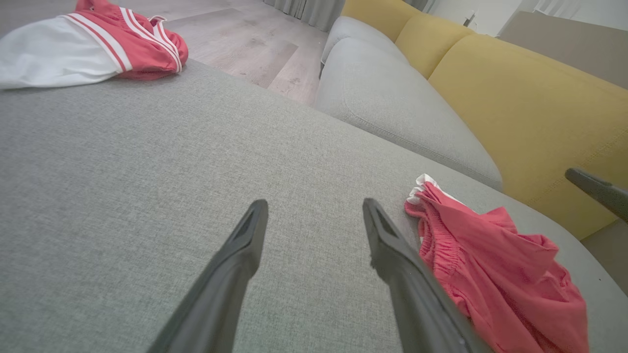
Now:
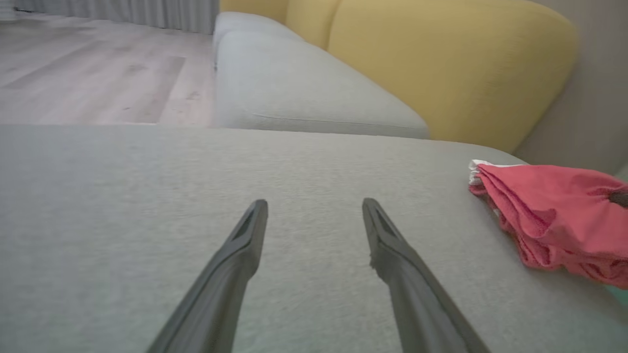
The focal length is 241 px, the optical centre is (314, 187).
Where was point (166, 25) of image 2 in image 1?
[289, 12]
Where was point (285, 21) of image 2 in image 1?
[396, 40]
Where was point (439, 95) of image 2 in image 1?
[525, 158]
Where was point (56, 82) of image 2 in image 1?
[196, 33]
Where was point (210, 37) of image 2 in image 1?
[324, 34]
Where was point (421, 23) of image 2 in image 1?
[533, 86]
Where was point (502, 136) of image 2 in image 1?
[575, 220]
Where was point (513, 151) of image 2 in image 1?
[582, 238]
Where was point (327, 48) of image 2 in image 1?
[428, 77]
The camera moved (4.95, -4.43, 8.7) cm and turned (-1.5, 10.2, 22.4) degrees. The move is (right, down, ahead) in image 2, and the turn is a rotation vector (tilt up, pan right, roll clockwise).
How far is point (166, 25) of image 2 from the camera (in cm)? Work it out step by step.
Match in image 1: (289, 12)
Lens distortion: too large to triangulate
Estimated depth ≈ 276.2 cm
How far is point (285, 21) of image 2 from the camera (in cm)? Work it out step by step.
Match in image 1: (396, 40)
Lens distortion: small
Corrected for the turn = (396, 40) rotated by (1.5, -10.2, -22.4) degrees = (290, 23)
Disparity in x = 290 - 285 = 5 px, too small to triangulate
Estimated depth ≈ 227.2 cm
